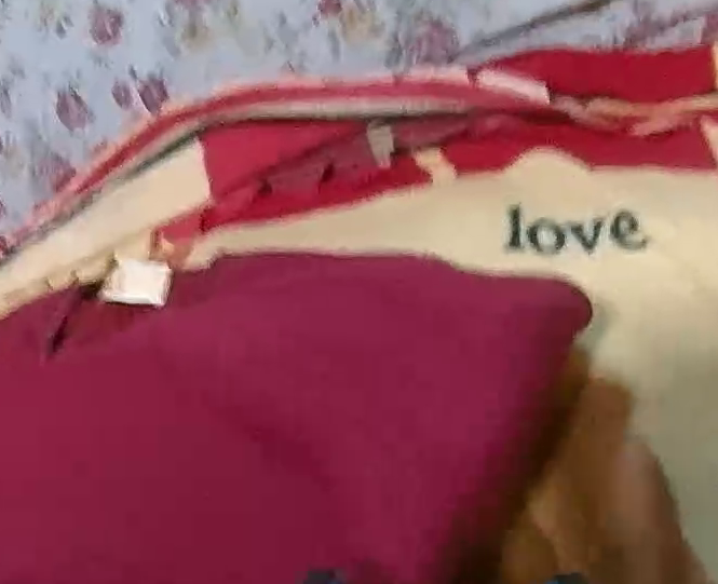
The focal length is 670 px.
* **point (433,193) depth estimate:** 0.289 metres.
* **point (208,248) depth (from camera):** 0.329 metres.
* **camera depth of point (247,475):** 0.168 metres.
